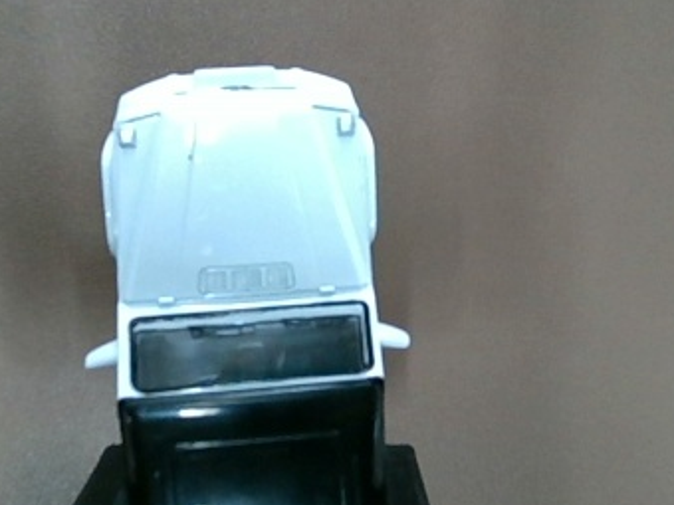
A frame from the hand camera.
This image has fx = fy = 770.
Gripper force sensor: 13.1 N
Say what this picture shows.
The picture shows a white toy jeep with a black roof on a plain brown surface, viewed from above.
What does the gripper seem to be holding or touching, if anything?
Apparently the toy vehicle, at its roof
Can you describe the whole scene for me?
A toy off-road vehicle with a white hood and a black roof is seen from above, with its front pointing toward the top of the picture. It has a dark windshield and a white mirror on each side, and black parts show on both sides of the roof at the bottom edge. The surface around it is plain brown and otherwise empty.
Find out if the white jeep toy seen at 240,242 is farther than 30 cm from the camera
No
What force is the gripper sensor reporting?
The gripper force sensor is reporting 13.1 N.
